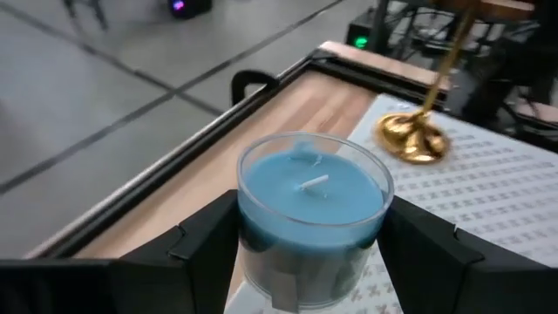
What's the camera depth reading for the spot at (21,44)? Use meters. Leave out the unit.

2.50

Okay, the spot at (246,179) versus the spot at (85,84): which one's closer to the camera?

spot at (246,179)

What's farther from the viewpoint: the spot at (177,22) or the spot at (190,96)?

spot at (177,22)

Which is nearer to us in this shot, the spot at (379,24) or the spot at (67,80)?

spot at (379,24)

